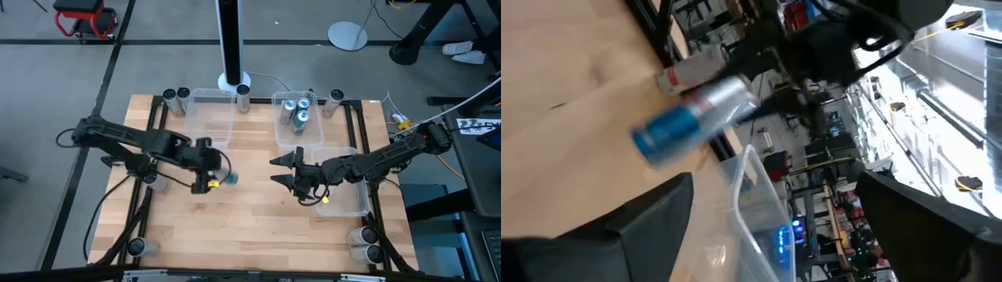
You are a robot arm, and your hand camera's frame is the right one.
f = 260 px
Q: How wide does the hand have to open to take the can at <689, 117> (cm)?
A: It's about 4.8 cm across.
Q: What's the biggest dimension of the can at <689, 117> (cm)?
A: I'd say 13.1 cm.
